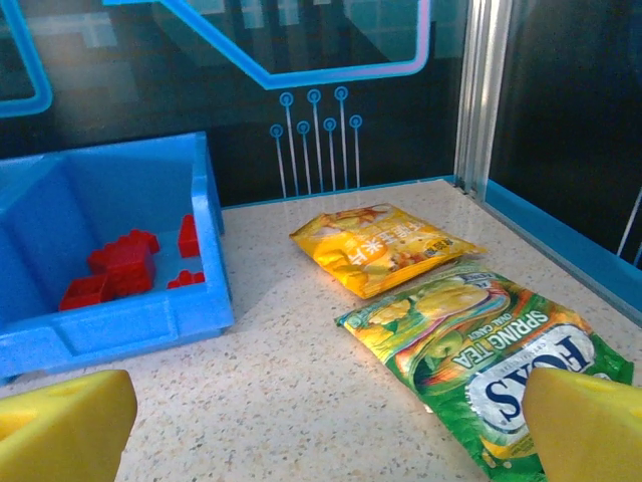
Q: I need to know which is nearer the camera, the red legos @ x=120, y=266 or the point at x=544, y=415.
A: Pretty sure it's the point at x=544, y=415.
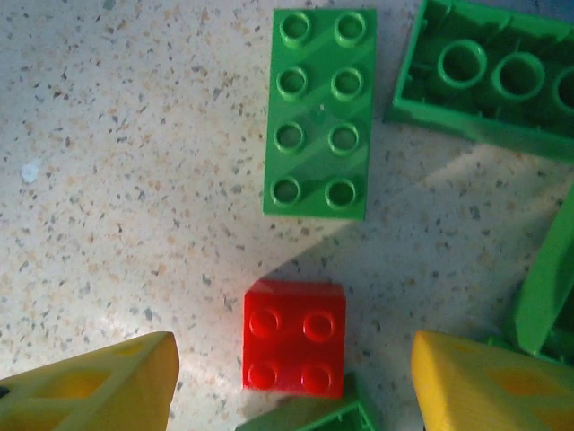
Q: I need to know which is nearer the camera, the flat green eight-stud brick @ x=318, y=112 or the point at x=192, y=61.
A: Pretty sure it's the flat green eight-stud brick @ x=318, y=112.
